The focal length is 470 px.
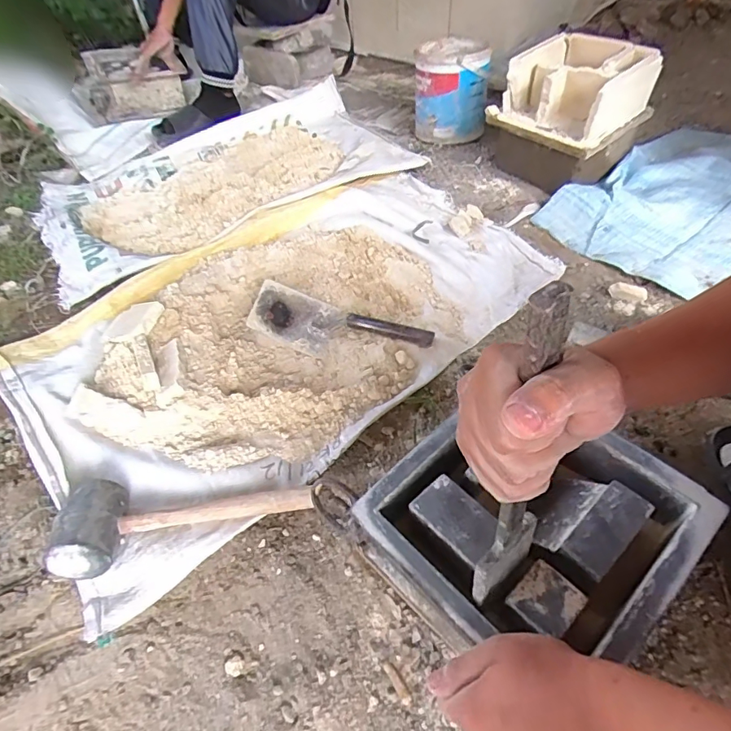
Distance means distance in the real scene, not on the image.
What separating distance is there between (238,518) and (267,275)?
45.6cm

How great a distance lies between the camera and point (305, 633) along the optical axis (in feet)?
1.639

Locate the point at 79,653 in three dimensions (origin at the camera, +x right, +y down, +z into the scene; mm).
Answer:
(-297, 299, 492)

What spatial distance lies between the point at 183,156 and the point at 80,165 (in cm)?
24.1

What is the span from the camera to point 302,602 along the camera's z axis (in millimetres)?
518

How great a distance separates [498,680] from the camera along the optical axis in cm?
33.2

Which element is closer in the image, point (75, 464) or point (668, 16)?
point (75, 464)

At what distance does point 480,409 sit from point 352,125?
1.246 meters

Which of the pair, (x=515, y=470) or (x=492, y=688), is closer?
(x=515, y=470)

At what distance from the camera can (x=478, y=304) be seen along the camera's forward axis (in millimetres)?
801

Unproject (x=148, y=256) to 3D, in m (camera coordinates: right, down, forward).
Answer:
(-0.409, -0.207, 0.893)

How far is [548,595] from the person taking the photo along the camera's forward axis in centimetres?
39.0

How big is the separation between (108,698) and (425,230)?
2.781 feet

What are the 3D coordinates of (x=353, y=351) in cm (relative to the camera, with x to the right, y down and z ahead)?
(-1.8, -2.2, 73.4)

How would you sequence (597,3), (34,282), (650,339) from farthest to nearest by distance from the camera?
(597,3) > (34,282) > (650,339)

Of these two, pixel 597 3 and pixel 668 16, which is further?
pixel 597 3

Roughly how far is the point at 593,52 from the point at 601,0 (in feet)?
4.164

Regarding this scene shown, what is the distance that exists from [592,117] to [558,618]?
0.880 m

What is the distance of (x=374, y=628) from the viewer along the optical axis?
1.629 feet

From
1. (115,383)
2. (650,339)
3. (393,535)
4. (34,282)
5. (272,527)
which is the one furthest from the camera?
(34,282)

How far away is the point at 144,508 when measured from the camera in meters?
0.585

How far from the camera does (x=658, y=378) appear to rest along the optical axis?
29.7 centimetres

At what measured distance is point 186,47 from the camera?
4.264 ft
